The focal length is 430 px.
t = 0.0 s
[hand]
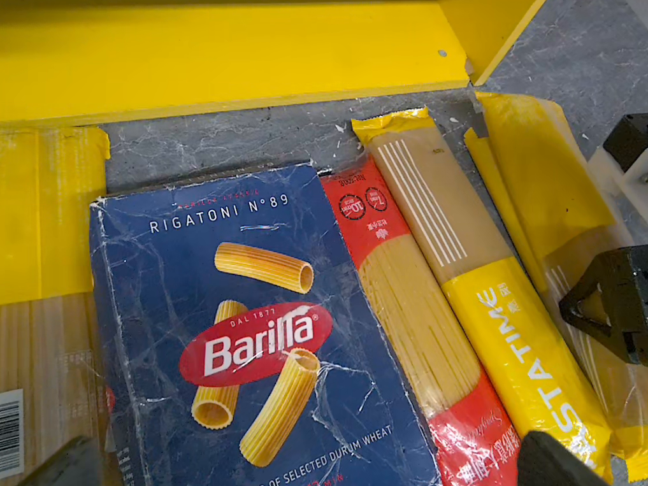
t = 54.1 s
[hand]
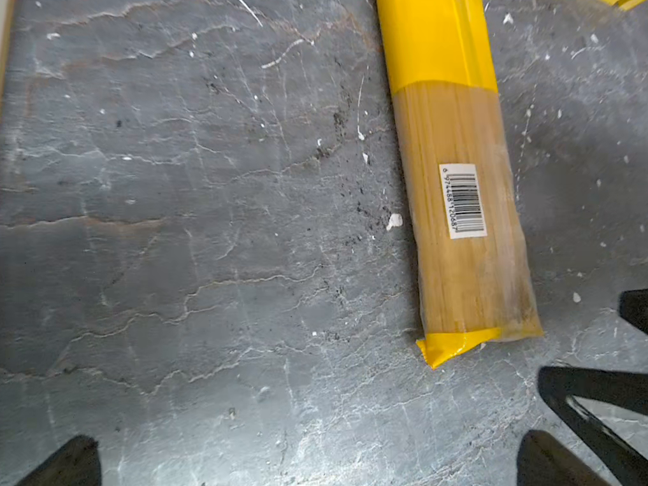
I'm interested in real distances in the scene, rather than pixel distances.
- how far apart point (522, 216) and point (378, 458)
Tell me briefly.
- That's roughly 7.2 inches.
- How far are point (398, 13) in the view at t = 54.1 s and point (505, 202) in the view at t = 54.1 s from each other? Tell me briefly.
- Somewhere around 4.9 inches.
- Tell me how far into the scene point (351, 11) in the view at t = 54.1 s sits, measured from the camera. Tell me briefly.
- That's 10.4 inches.
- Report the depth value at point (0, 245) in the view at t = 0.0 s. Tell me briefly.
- It's about 9.9 inches away.
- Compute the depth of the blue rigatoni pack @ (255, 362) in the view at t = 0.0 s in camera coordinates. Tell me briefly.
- Looks like 9.1 inches.
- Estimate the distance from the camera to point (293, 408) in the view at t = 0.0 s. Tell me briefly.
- I'd estimate 9.0 inches.
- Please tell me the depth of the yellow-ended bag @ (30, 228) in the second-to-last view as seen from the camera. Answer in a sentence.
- The yellow-ended bag @ (30, 228) in the second-to-last view sits about 10.2 inches away.
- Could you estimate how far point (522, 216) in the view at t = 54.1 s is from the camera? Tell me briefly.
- About 12.0 inches.
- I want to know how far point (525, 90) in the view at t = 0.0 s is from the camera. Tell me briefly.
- Roughly 19.0 inches from the viewpoint.
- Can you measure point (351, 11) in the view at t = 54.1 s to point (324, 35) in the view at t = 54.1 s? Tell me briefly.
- Close to 1.2 inches.
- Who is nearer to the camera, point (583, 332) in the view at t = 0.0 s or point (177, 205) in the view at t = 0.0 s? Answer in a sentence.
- Point (177, 205) in the view at t = 0.0 s is in front.
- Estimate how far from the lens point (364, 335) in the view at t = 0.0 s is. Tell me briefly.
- About 9.8 inches.
